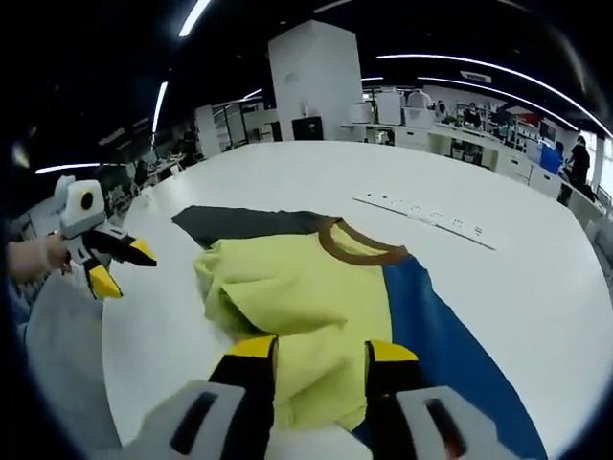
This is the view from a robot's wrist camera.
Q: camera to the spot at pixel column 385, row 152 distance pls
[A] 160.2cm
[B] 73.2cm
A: B
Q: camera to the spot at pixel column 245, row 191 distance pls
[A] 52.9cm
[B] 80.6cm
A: A
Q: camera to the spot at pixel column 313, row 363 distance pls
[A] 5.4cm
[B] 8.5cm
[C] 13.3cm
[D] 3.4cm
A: C
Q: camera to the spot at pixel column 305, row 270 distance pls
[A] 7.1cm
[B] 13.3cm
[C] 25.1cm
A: C
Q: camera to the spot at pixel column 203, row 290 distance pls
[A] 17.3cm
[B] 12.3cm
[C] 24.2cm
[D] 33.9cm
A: C
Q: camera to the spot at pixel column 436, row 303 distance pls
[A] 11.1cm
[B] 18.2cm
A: B
